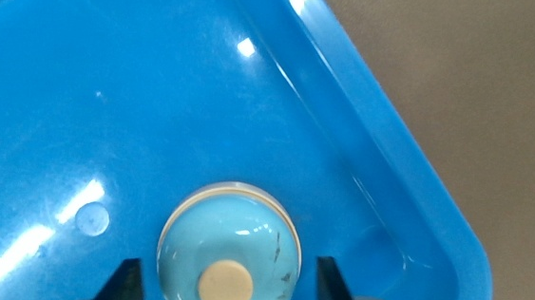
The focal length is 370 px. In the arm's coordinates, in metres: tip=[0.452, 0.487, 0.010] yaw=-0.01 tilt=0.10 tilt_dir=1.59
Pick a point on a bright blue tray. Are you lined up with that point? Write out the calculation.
Bright blue tray: pixel (148, 54)
Where the gripper would land: (228, 270)
Error right in the image: about -0.036 m
Error up in the image: about 0.099 m
Image right, in the arm's axes = (cos(yaw), sin(yaw)) = (cos(-0.01), sin(-0.01)) = (1.000, -0.010)
Image up, in the arm's axes = (-sin(yaw), cos(yaw)) = (0.010, 1.000)
Move = error right * image right + error up * image up = -0.036 * (1.000, -0.010) + 0.099 * (0.010, 1.000) = (-0.035, 0.099) m
Goal = tip + move = (0.452, 0.487) + (-0.035, 0.099) = (0.417, 0.586) m
Distance to move = sqrt((-0.035)^2 + 0.099^2) = 0.105 m
Lined up (within 0.02 m)? 0.105 >= 0.02, so no
